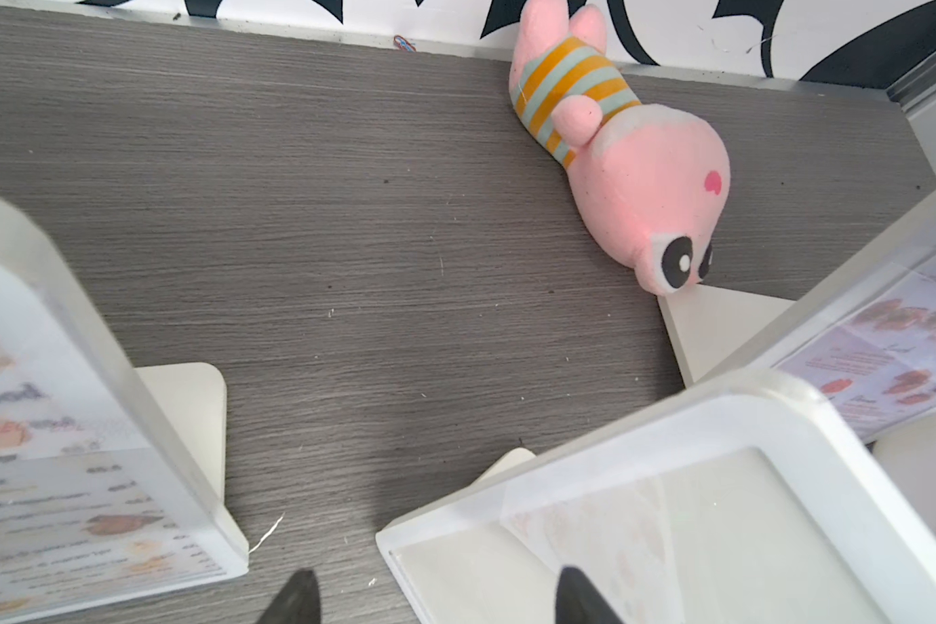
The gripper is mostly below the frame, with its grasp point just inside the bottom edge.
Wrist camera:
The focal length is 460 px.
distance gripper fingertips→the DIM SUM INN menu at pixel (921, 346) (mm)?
304 millimetres.
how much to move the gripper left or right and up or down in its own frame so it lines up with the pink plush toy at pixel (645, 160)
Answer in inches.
Right 5.2 inches / up 2.1 inches.
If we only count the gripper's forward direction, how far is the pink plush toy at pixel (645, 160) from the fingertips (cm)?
23.2 centimetres.
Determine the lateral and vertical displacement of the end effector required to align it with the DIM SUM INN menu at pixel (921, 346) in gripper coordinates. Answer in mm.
Right 262 millimetres / down 25 millimetres.
